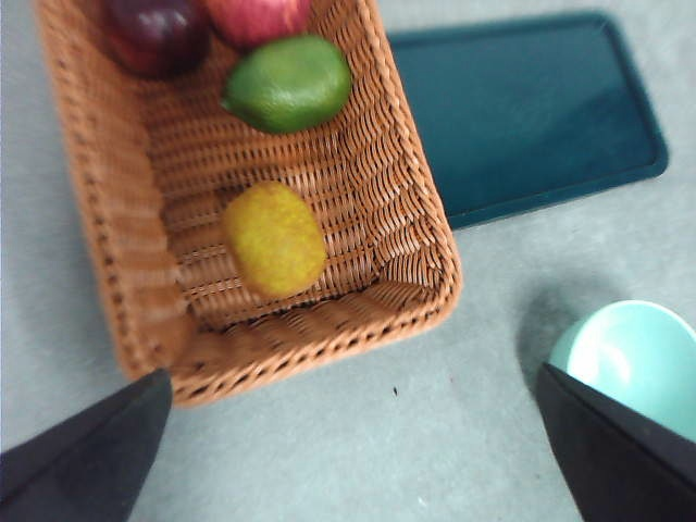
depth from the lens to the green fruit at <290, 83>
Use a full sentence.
The range from the camera to the green fruit at <290, 83> is 30.1 centimeters.
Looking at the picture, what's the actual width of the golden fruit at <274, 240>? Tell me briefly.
The golden fruit at <274, 240> measures 5.3 centimeters across.
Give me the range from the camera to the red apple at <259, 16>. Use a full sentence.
In camera coordinates, the red apple at <259, 16> has a depth of 29.9 centimeters.
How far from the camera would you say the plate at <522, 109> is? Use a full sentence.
Along the camera's viewing axis, the plate at <522, 109> is 41.3 centimeters out.
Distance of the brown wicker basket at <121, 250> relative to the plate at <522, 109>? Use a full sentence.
The brown wicker basket at <121, 250> lies at a distance from the plate at <522, 109> of about 32.7 centimeters.
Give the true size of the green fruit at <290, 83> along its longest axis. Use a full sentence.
Measured along its longest side, the green fruit at <290, 83> is about 8.2 centimeters.
